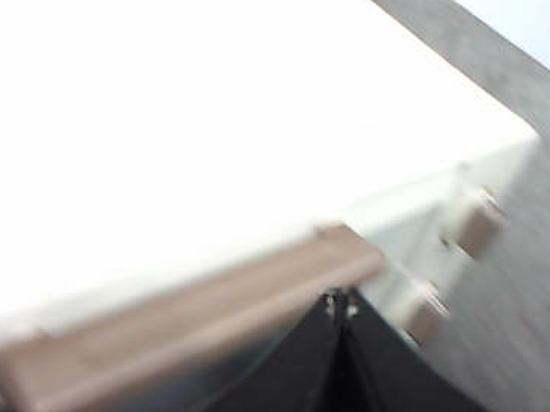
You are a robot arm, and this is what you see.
Q: Roughly how far is the oven at [117, 127] from the point at [482, 343] in the actual scene in cm?
A: ~36.7 cm
Q: Which has the larger depth value, the oven at [117, 127] or the point at [157, 314]?
A: the oven at [117, 127]
Q: Find the real distance, not the image one, between the point at [50, 375] and the point at [516, 12]. [cm]
A: ~133.9 cm
Q: In terms of depth, which comes first from the camera: the point at [50, 375] or the point at [547, 192]?
A: the point at [50, 375]
Q: Any idea how far the point at [55, 308] is from the point at [157, 314] in cm?
A: ~3.0 cm
